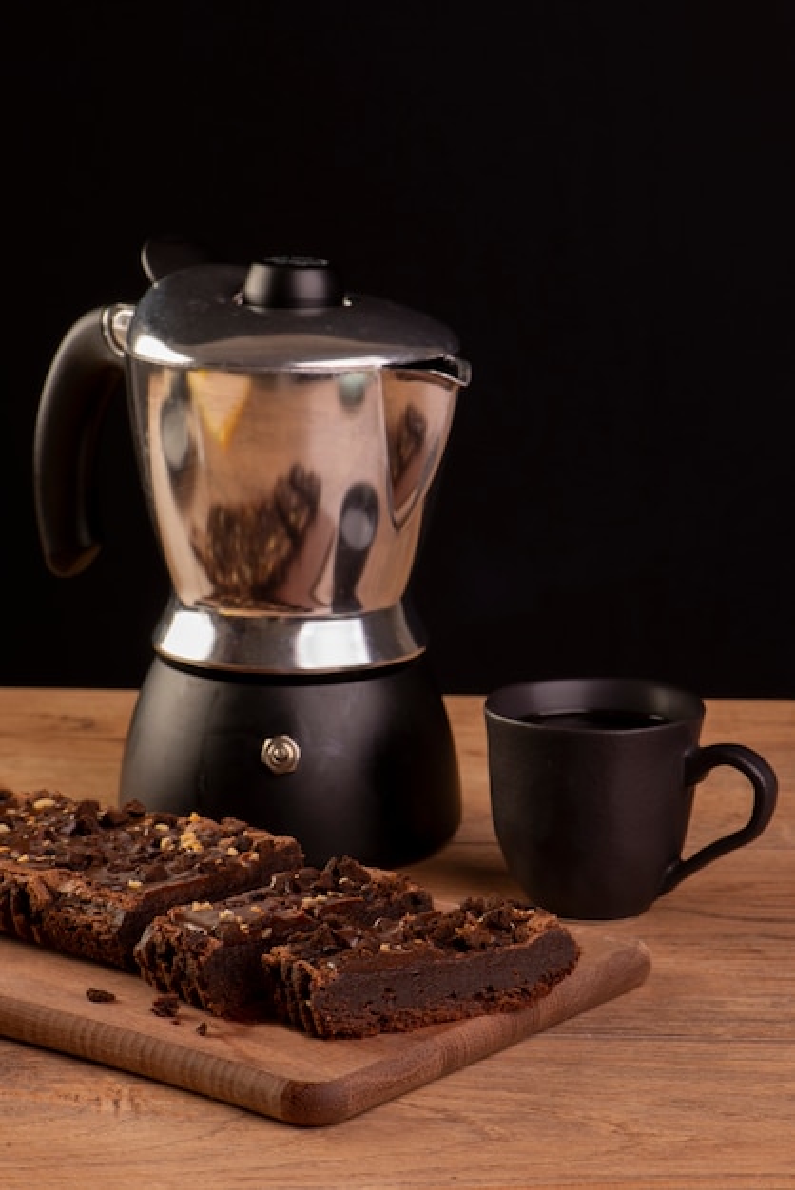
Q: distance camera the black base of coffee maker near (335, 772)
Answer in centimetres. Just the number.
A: 108.5
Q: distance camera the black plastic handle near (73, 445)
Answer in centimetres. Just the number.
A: 114.4
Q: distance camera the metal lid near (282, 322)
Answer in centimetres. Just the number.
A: 106.2
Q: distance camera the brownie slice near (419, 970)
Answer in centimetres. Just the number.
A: 94.0
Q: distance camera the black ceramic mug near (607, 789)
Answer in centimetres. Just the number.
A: 103.0
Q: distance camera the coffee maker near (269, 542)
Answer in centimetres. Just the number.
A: 107.5
